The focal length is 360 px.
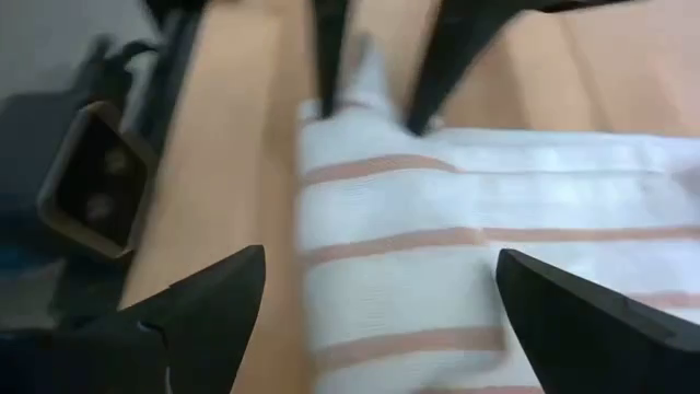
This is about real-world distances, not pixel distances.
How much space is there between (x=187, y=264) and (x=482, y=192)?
5.13 inches

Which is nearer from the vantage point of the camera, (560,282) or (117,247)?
(560,282)

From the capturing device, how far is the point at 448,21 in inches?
5.09

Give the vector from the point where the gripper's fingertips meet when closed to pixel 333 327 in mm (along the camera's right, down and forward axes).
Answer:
(-17, 26, 12)

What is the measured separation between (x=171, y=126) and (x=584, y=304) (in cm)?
17.6

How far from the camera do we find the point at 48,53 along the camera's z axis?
182 mm

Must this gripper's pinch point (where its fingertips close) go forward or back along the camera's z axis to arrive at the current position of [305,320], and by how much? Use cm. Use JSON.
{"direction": "forward", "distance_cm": 2.4}

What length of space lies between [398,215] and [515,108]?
0.106m

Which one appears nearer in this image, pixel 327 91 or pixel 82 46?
pixel 327 91

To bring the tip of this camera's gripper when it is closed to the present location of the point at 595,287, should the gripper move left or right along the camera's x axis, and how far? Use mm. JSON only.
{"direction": "right", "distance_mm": 45}

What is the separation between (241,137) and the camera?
0.556ft

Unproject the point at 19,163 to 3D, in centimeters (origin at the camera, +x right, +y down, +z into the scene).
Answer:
(-9.6, -1.0, 10.1)

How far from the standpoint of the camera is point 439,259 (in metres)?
0.132

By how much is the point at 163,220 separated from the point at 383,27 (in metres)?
0.162

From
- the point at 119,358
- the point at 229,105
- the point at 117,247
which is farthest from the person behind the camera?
the point at 229,105

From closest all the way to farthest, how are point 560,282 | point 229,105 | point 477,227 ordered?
point 560,282 → point 477,227 → point 229,105

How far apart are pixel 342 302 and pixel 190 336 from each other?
66 millimetres

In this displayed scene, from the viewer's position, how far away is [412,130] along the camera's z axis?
0.158m

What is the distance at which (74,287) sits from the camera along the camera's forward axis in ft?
0.431

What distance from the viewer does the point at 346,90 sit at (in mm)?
162

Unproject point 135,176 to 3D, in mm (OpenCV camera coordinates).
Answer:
(-84, -9, 137)

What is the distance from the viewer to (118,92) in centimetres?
14.7

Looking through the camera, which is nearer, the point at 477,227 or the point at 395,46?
the point at 477,227

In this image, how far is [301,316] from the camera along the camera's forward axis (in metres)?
0.135

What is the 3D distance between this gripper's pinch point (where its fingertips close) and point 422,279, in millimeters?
26

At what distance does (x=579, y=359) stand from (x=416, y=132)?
0.351 ft

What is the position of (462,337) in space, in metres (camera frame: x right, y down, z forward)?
(0.037, 0.047, 0.119)
